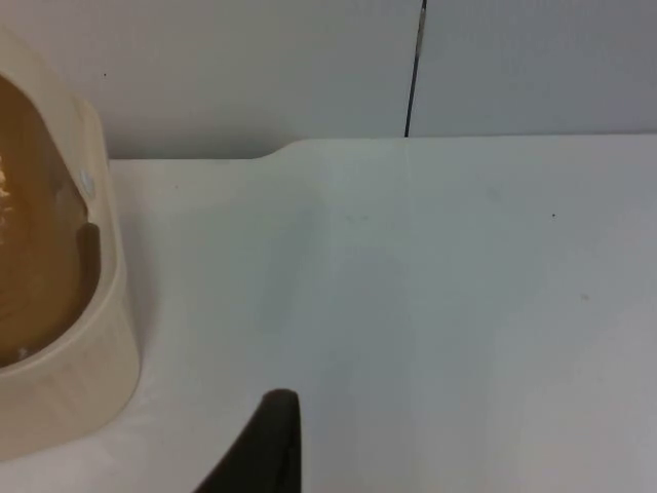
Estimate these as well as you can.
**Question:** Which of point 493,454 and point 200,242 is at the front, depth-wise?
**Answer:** point 493,454

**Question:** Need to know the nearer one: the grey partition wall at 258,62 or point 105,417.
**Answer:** point 105,417

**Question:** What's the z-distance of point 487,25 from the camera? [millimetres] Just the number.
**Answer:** 557

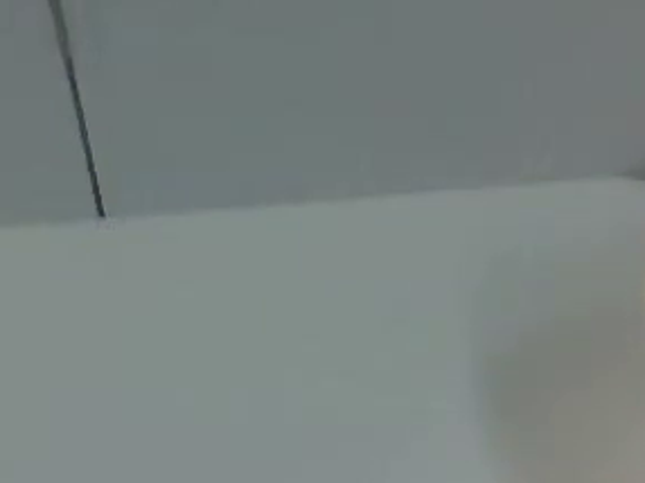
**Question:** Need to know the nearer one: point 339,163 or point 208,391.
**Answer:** point 208,391

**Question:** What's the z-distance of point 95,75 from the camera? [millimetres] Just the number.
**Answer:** 663

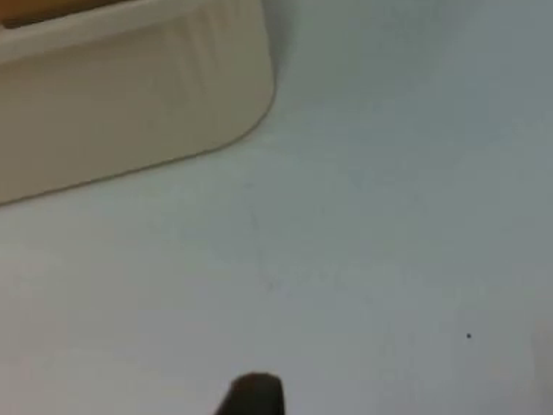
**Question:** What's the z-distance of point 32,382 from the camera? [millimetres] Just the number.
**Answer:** 483

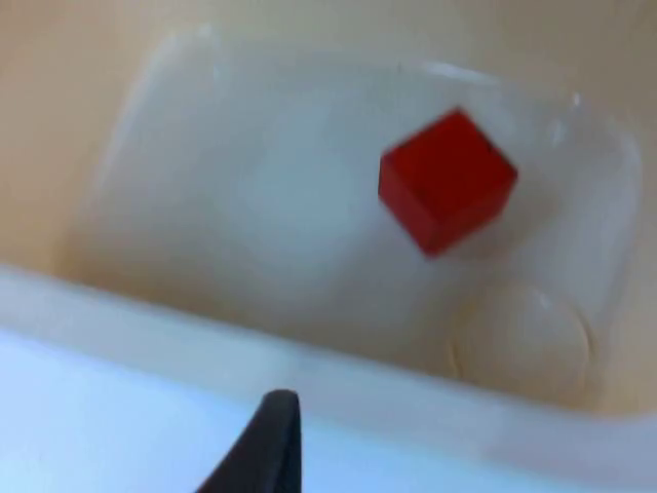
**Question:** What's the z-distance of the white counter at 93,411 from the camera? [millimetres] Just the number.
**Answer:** 325

